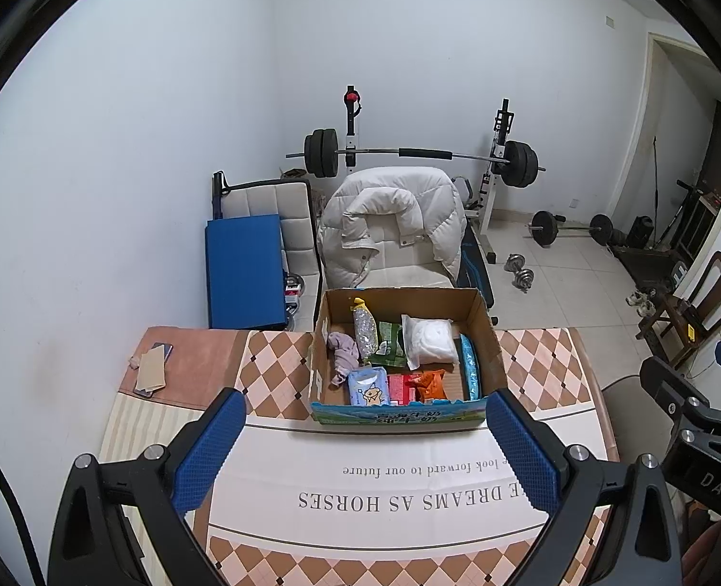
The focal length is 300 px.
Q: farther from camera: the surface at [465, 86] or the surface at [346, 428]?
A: The surface at [465, 86].
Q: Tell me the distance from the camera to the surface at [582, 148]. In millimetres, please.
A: Around 1650 mm.
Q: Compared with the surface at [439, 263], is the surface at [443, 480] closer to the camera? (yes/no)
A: Yes.
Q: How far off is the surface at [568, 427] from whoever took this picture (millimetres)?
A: Around 452 mm.
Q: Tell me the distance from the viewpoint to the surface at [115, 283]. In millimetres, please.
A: Around 532 mm.
